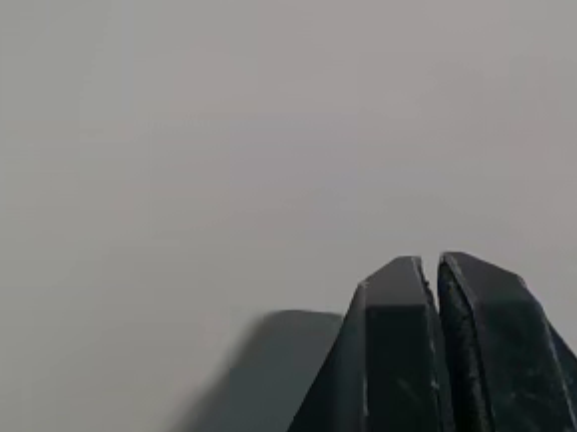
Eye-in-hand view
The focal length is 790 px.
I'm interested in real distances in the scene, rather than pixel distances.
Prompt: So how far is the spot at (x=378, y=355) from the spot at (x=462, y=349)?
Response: 8 mm

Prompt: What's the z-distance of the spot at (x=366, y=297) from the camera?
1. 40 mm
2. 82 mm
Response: 2

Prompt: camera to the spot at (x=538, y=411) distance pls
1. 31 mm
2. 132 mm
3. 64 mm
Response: 3

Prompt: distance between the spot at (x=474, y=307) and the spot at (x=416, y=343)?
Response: 7 mm

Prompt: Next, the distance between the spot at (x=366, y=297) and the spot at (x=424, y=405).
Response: 18 mm

